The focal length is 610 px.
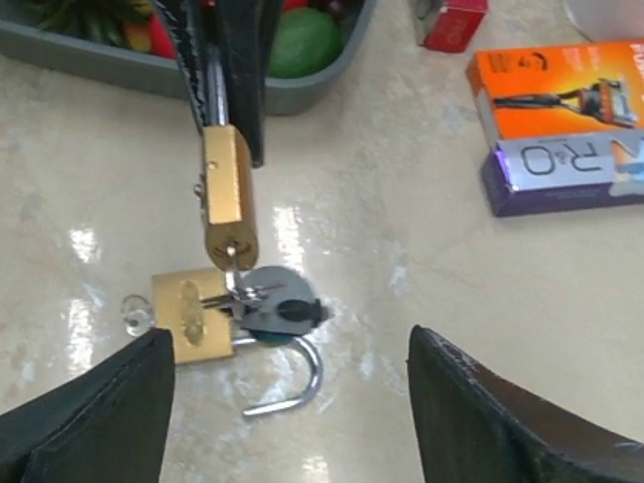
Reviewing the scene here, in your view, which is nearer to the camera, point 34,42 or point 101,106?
point 34,42

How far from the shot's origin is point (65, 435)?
0.263ft

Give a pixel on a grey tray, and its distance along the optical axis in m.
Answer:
(51, 39), 0.450 m

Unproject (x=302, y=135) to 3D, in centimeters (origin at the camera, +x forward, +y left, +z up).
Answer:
(51.1, 1.6, 8.8)

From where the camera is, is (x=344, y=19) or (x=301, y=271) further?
(x=344, y=19)

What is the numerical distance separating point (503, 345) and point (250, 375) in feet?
0.616

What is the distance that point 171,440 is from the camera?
39.9 cm

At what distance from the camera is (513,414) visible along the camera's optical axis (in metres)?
0.090

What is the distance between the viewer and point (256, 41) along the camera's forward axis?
0.528ft

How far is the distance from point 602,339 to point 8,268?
0.446 metres

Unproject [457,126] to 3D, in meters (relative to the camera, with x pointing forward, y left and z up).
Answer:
(0.531, -0.115, 0.098)

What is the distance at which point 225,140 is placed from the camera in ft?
0.473

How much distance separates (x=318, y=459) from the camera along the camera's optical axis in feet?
1.327

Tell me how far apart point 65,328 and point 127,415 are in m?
0.351

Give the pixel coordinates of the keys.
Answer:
[277, 302]

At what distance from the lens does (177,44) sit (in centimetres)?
15.8

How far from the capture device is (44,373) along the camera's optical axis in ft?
1.341

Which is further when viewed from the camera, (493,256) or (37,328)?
(493,256)

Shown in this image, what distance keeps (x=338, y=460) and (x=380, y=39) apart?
14.50 inches
